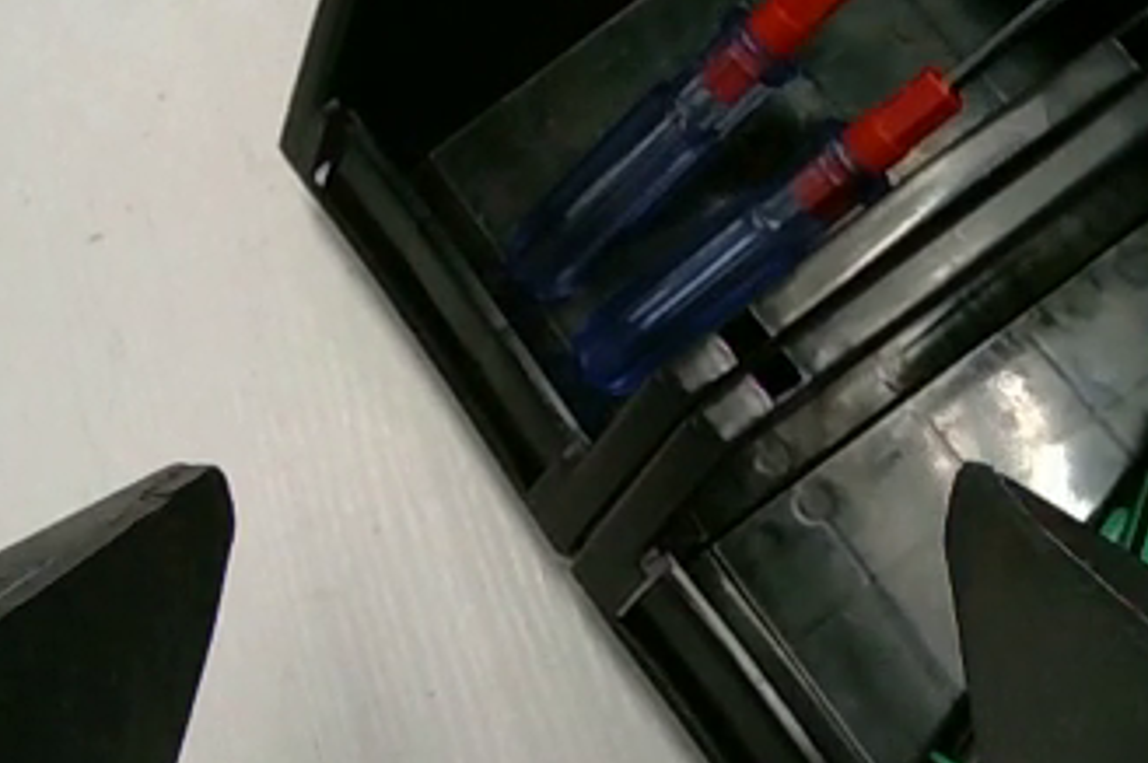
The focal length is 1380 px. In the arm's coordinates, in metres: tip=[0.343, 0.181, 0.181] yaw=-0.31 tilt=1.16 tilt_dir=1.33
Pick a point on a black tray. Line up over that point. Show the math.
Black tray: pixel (344, 71)
Where the gripper would land: (699, 604)
Error right in the picture ≈ -0.076 m
Error up in the picture ≈ 0.112 m
Picture right, in the arm's axes = (cos(yaw), sin(yaw)) = (cos(-0.31), sin(-0.31)) = (0.952, -0.305)
Picture up, in the arm's axes = (-sin(yaw), cos(yaw)) = (0.305, 0.952)
Move = error right × picture right + error up × picture up = -0.076 × (0.952, -0.305) + 0.112 × (0.305, 0.952) = (-0.038, 0.130) m
New position = tip + move = (0.343, 0.181) + (-0.038, 0.130) = (0.305, 0.311) m
Length of the move = √((-0.038)² + 0.130²) = 0.135 m
Lined up before moving (within 0.02 m)? 0.135 ≥ 0.02, so no
